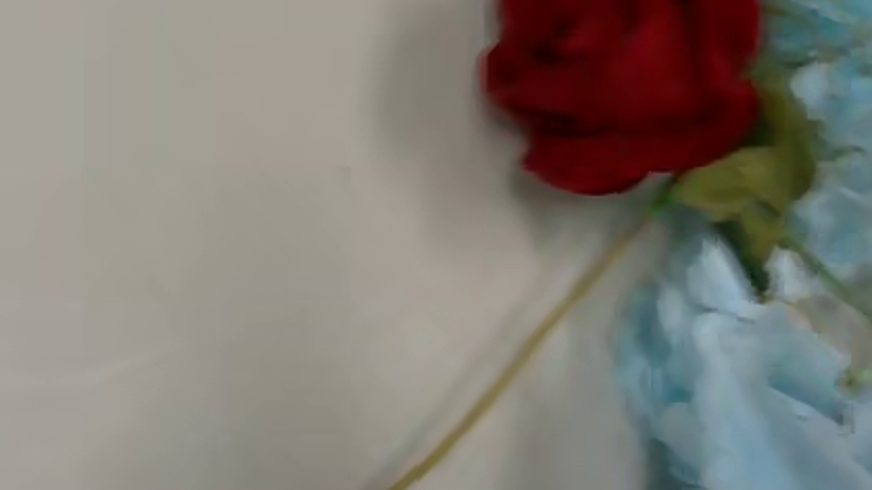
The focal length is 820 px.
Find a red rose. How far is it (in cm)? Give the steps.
Pixel: (612, 53)
Endpoints: (494, 99), (756, 4)
Size in pixels = √((756 − 494)² + (99 − 4)²) = 279 px
Real size ≈ 7.9 cm
Depth = focal length × real size / size in pixels = 820 × 7.9 / 279 = 23.2 cm
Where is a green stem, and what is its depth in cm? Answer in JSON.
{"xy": [810, 261], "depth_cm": 31.2}
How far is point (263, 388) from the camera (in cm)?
20.6
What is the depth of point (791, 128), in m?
0.272
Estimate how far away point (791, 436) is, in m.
0.234
